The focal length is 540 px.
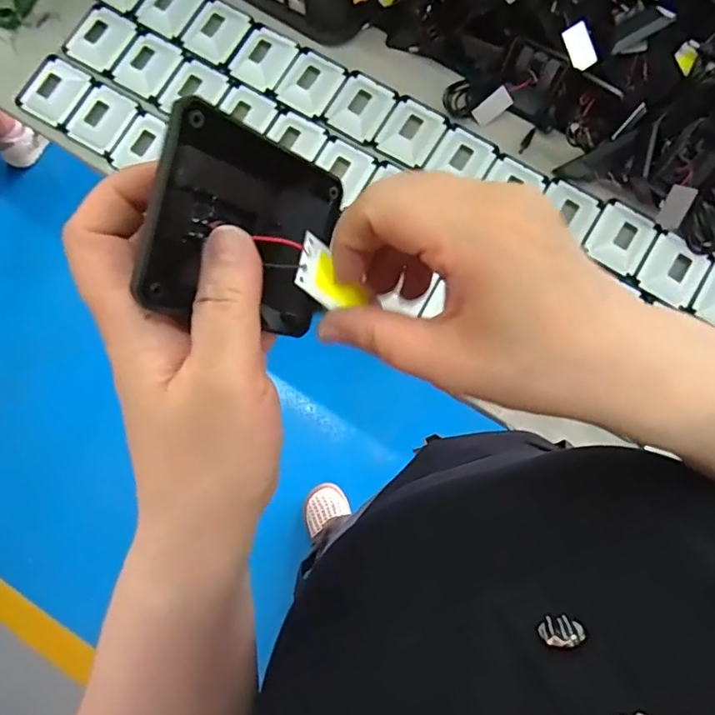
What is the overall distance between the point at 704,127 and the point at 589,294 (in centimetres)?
51.9

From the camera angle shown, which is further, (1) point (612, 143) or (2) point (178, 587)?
(1) point (612, 143)

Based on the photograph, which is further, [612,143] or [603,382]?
[612,143]

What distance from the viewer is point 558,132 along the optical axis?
64.9 cm

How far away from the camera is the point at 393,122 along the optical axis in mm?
655

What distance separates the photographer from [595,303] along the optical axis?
17.5cm

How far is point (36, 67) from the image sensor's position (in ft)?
2.244

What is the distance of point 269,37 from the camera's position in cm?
67.2

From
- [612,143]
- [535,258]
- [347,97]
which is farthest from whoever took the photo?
[347,97]

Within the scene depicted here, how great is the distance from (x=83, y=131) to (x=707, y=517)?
727 millimetres

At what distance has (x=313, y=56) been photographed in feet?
2.220

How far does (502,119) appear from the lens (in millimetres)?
677

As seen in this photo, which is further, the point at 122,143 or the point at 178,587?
the point at 122,143

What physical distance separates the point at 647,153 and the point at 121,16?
651 millimetres

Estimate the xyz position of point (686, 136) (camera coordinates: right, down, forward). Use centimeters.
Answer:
(34.5, -23.2, 57.1)

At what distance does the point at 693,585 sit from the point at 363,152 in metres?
0.582

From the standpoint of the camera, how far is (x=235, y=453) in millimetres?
167

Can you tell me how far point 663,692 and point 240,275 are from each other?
18.0 centimetres

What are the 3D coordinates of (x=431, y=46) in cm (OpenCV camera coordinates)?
(9.2, -38.7, 67.7)

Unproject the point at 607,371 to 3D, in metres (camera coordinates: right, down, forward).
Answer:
(0.083, 0.005, 0.181)

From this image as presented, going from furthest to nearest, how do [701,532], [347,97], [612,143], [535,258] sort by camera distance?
[347,97]
[612,143]
[701,532]
[535,258]

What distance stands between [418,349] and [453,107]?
1.795 feet

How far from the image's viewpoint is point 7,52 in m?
0.686
